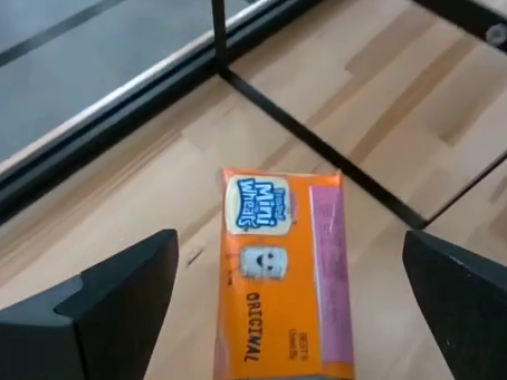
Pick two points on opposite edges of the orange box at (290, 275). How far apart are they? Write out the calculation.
True span ≈ 3.7 cm
Opposite edges: (220, 274), (346, 276)
Span in pixels = √((346 − 220)² + (276 − 274)²) = 126 px
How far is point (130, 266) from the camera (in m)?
0.078
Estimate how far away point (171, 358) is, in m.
0.206
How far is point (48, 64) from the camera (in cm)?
144.2
